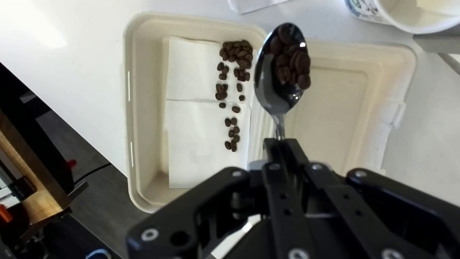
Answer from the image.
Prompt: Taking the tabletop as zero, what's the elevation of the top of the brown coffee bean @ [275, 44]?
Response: roughly 169 millimetres

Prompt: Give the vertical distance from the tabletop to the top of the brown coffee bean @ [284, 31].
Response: roughly 169 millimetres

